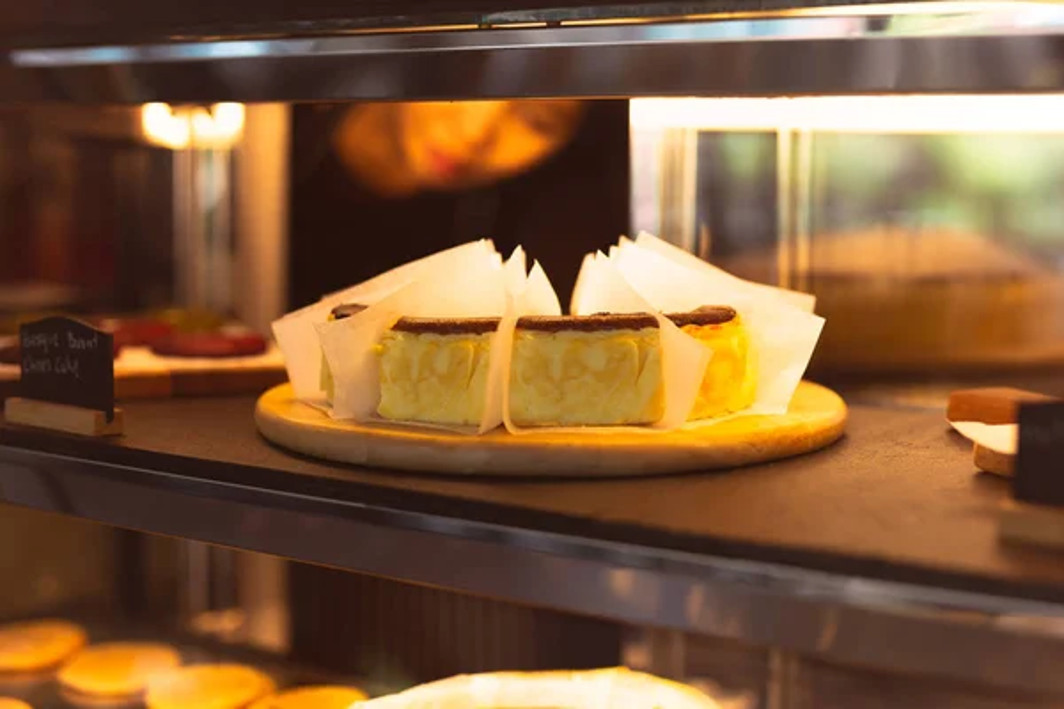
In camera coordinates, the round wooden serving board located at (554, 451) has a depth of 1.01 metres.
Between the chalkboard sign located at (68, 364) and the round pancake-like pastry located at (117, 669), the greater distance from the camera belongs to the round pancake-like pastry.
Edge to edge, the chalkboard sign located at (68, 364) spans 0.06 metres.
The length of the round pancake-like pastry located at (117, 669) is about 0.08 metres.
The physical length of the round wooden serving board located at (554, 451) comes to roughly 0.29 metres.
